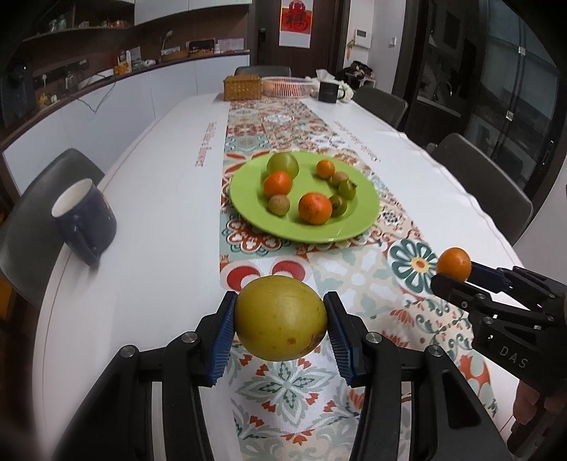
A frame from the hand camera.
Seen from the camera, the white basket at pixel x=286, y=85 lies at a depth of 77 centimetres.
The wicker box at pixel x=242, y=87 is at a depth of 72 centimetres.
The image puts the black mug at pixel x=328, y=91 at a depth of 76 centimetres.
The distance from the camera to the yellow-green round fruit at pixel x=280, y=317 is 9 centimetres.
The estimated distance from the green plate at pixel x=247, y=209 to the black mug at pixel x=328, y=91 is 81 centimetres.
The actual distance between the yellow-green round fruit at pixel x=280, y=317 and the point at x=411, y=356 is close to 6 centimetres.
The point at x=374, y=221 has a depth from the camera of 26 centimetres.
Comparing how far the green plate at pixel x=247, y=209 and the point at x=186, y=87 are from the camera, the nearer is the green plate at pixel x=247, y=209.
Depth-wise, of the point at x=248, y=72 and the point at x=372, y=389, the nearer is the point at x=372, y=389.
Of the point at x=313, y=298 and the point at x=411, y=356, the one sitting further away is the point at x=313, y=298.
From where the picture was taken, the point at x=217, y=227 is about 27 centimetres away.
